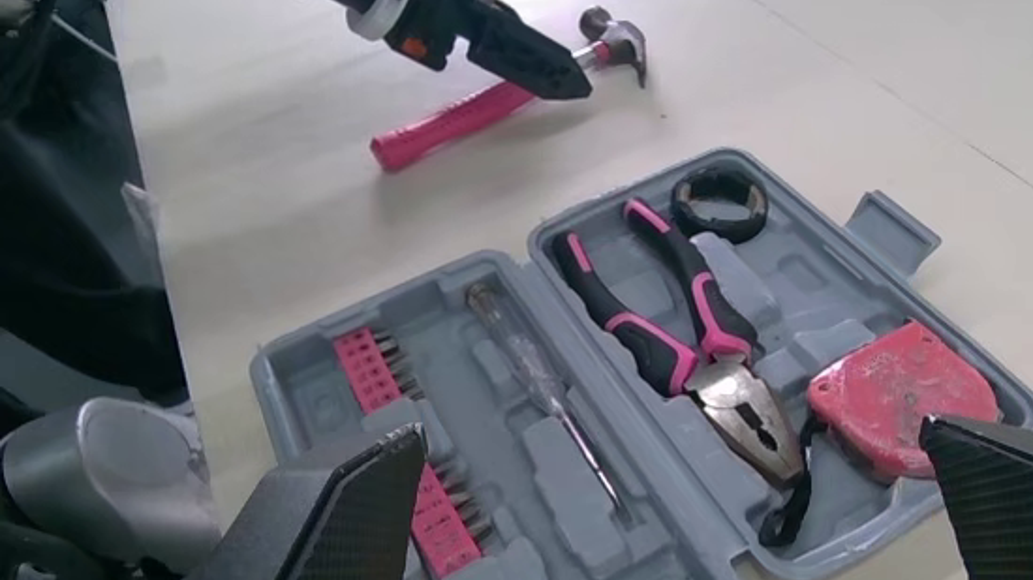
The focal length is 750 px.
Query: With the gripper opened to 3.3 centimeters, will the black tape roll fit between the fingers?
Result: No
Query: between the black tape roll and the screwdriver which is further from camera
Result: The black tape roll
